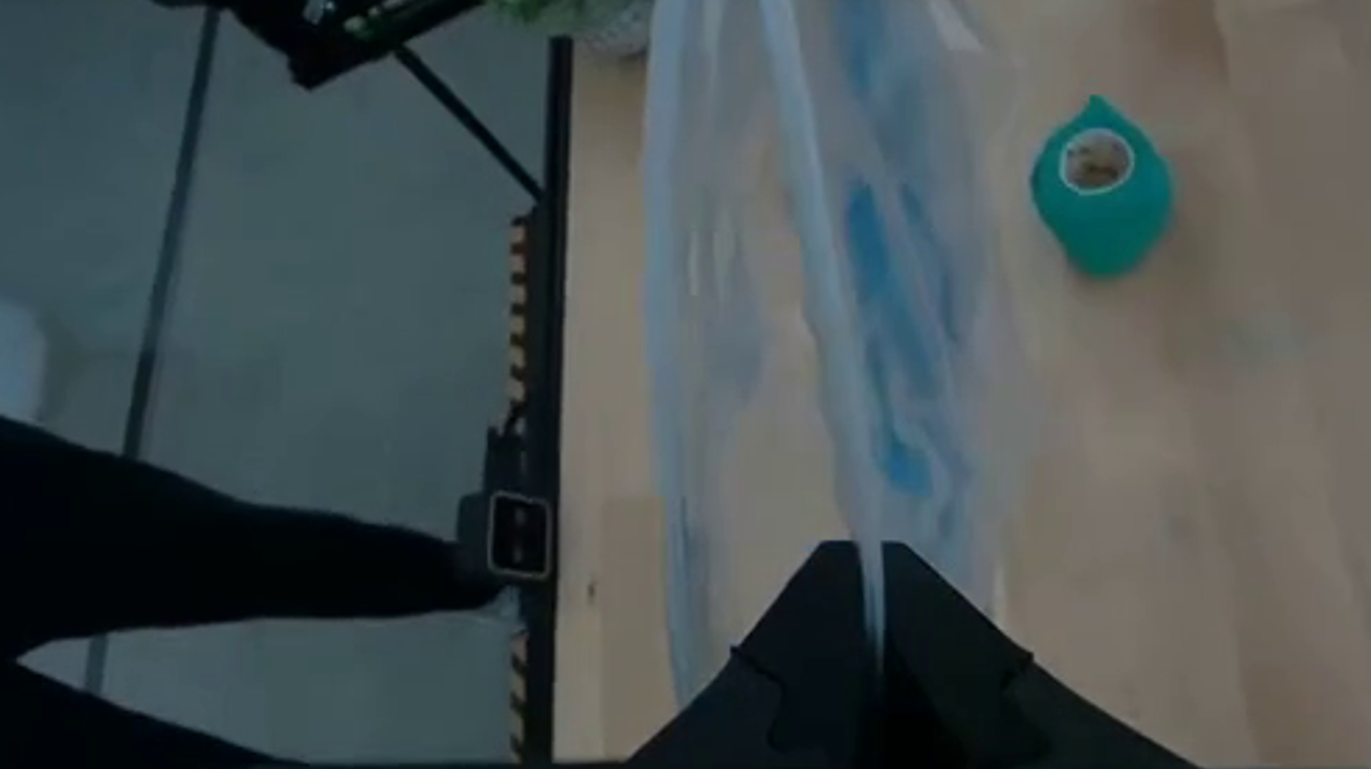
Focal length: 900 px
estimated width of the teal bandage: 6.5 cm
